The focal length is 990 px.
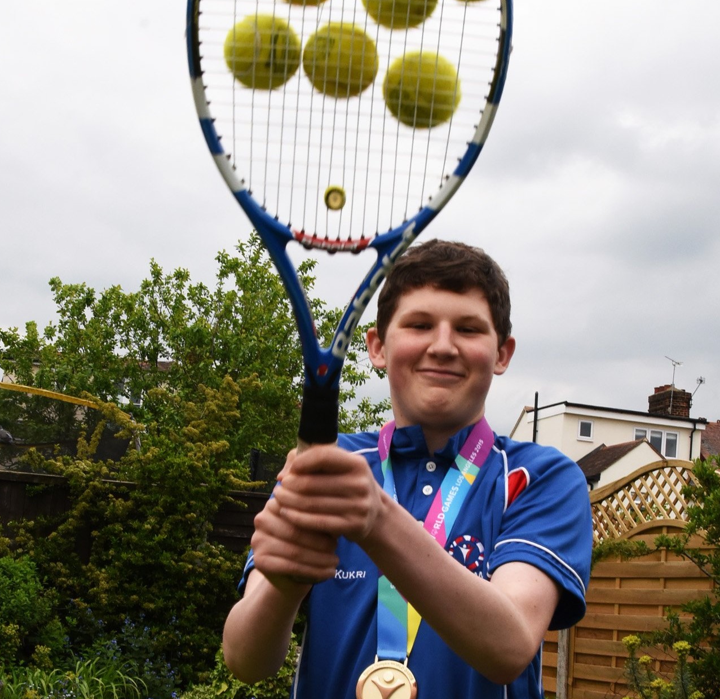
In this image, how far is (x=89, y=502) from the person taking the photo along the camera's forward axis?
407 inches

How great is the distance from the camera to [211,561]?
9.94 m

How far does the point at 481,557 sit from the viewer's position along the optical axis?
1932 millimetres

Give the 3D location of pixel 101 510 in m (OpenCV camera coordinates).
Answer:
(-2.75, 1.71, 10.38)

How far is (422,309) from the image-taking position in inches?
80.2

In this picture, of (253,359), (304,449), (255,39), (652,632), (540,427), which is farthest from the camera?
(540,427)

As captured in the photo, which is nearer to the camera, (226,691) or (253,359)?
(226,691)

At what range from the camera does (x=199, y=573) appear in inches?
393

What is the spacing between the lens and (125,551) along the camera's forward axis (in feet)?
32.9

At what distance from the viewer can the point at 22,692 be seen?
25.6 ft

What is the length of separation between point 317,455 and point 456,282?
2.50ft

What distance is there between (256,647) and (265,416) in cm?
2121

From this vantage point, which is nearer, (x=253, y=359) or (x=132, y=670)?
(x=132, y=670)

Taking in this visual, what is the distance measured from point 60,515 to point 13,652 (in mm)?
2106

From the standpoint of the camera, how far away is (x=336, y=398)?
4.76ft

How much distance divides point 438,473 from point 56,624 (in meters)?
8.07

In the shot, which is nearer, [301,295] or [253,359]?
[301,295]

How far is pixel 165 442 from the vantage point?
10.7m

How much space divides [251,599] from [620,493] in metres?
9.27

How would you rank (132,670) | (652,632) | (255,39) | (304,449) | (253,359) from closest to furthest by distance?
(304,449), (255,39), (652,632), (132,670), (253,359)

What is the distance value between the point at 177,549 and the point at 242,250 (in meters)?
16.5

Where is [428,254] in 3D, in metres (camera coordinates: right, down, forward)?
(0.15, -0.20, 2.15)

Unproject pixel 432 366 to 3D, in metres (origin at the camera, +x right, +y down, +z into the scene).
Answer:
(0.14, 0.04, 1.99)
